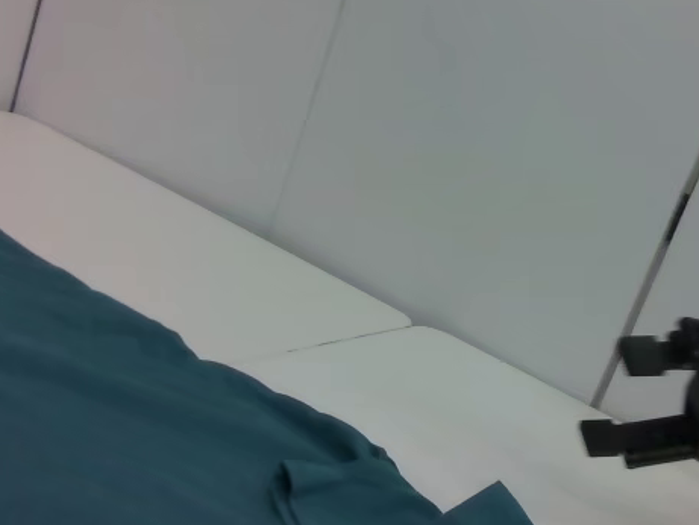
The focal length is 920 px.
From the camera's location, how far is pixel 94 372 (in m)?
0.537

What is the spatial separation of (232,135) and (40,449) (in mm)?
610

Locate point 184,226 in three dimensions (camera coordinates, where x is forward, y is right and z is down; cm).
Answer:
(92.8, -16.4, -3.6)

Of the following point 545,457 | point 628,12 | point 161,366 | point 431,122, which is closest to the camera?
point 161,366

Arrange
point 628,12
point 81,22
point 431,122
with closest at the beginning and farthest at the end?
point 628,12 → point 431,122 → point 81,22

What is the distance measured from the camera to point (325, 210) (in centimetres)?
96.4

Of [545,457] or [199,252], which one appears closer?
[545,457]

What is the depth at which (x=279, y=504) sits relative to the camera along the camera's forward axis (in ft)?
1.538

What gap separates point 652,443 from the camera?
547 mm

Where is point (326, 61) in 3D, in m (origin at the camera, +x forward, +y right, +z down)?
(0.956, -0.023, -0.208)

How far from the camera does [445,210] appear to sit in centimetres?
89.1

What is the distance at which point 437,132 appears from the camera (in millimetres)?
892

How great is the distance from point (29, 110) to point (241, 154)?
1.009 feet

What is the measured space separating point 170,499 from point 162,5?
0.736m

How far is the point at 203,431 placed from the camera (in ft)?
1.701

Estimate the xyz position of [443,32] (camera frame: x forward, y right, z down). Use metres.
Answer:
(0.885, 0.090, -0.222)

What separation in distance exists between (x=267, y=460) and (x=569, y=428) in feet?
1.068

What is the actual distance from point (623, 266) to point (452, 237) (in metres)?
0.167

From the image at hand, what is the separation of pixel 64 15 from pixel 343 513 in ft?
2.742

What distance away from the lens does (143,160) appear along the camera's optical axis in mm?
1076

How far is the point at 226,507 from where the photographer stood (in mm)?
455

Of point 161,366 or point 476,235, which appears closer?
point 161,366
